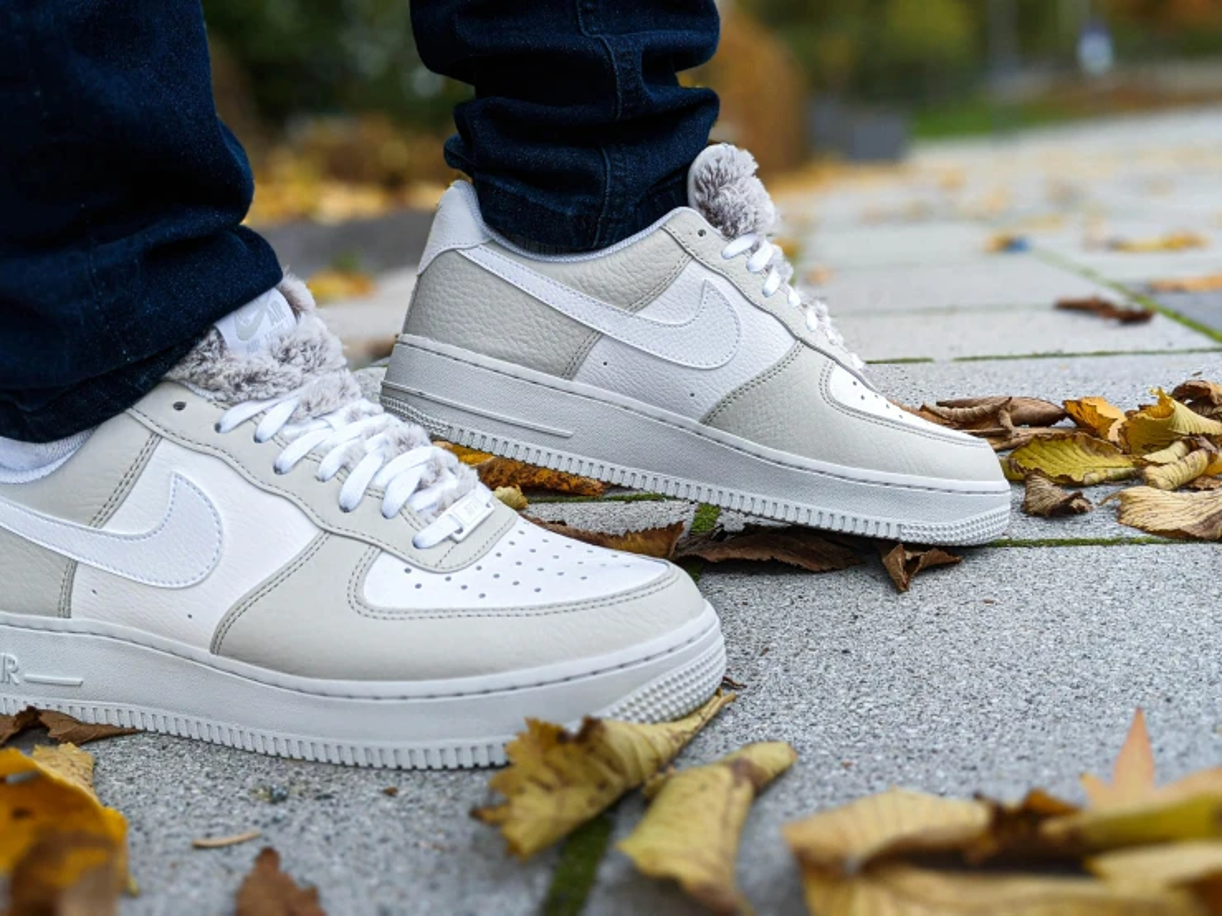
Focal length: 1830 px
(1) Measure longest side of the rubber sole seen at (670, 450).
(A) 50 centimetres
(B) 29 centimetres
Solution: B
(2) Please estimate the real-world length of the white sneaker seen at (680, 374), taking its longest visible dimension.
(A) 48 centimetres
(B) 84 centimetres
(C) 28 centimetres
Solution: C
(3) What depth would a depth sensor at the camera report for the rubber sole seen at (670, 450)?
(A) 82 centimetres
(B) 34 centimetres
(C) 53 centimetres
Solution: A
